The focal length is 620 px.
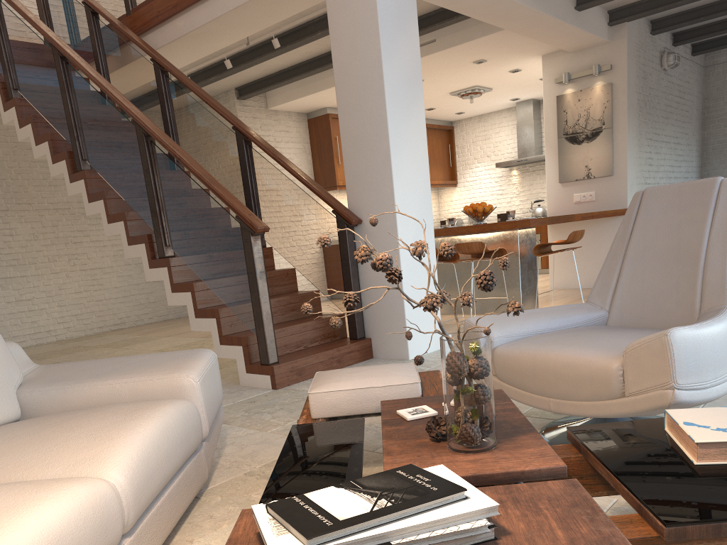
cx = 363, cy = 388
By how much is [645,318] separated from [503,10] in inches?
165

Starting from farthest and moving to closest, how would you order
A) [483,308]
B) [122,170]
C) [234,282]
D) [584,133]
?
[584,133] > [483,308] > [122,170] > [234,282]

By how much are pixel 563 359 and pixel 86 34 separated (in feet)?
20.5

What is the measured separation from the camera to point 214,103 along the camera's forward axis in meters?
5.15

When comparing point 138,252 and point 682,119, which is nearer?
point 138,252

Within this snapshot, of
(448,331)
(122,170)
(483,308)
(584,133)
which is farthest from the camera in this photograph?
(584,133)

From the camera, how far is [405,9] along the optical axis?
423cm

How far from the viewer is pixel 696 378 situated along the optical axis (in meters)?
1.98

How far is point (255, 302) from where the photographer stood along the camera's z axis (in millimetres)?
4026

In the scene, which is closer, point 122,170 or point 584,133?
point 122,170

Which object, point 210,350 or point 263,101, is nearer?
point 210,350

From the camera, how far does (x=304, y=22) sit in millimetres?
6144

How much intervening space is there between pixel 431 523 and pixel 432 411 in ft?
2.64

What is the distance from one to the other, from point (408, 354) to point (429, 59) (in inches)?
172

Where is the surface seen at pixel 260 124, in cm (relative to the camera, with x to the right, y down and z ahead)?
(-144, -370, 868)

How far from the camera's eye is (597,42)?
6.92 metres

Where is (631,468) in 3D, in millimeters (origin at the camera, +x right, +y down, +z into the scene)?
(606, 181, 1399)

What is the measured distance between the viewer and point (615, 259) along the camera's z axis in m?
2.81

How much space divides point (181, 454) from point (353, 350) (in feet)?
8.65

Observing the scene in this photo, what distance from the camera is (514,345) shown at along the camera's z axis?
2531 millimetres

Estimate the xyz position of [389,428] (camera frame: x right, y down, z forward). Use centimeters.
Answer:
(7, 11, 174)

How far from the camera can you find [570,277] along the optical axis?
7.91 m

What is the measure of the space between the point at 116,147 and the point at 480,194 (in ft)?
26.3
